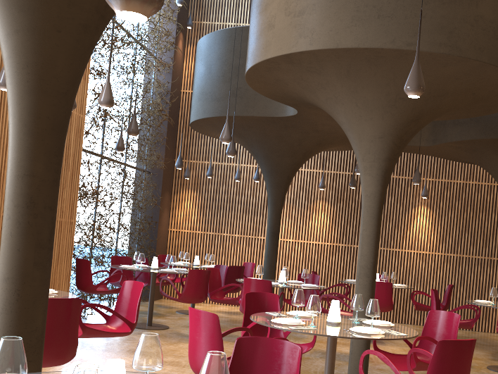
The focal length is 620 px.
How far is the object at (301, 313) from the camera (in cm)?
667.6
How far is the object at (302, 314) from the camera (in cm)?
667.6
